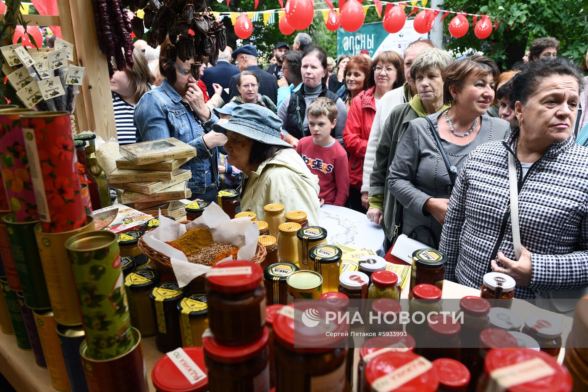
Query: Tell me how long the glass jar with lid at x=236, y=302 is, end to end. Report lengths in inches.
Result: Roughly 4.2 inches.
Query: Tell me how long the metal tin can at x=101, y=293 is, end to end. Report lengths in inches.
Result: Roughly 7.0 inches.
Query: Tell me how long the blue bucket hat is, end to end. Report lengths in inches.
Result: Roughly 10.4 inches.
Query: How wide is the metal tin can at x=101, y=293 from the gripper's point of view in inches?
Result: Roughly 2.5 inches.
